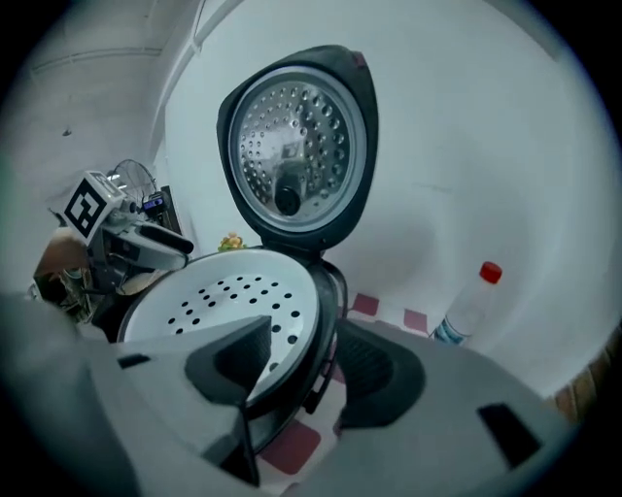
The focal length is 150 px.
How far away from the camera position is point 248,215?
262mm

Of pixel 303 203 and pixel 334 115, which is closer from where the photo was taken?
pixel 334 115

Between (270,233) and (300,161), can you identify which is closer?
(300,161)

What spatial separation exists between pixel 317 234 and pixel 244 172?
0.17 metres

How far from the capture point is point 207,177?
2.168ft

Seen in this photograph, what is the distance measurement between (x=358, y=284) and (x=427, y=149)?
1.189 feet

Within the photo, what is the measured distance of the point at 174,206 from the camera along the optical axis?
1.22 m

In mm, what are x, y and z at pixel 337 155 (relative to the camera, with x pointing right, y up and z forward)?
(37, 103, 146)

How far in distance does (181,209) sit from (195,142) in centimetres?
82.9

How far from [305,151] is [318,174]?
0.03 m

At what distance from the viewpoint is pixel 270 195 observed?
230 mm

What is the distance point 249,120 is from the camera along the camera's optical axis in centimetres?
17.4

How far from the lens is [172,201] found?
1189 mm

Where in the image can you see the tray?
[224,296]

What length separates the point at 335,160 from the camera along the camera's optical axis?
0.495 ft

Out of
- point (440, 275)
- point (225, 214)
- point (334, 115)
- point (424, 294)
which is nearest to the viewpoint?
point (334, 115)

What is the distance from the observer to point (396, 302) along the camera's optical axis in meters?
0.35

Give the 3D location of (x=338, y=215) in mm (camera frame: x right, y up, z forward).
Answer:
(41, 40, 172)
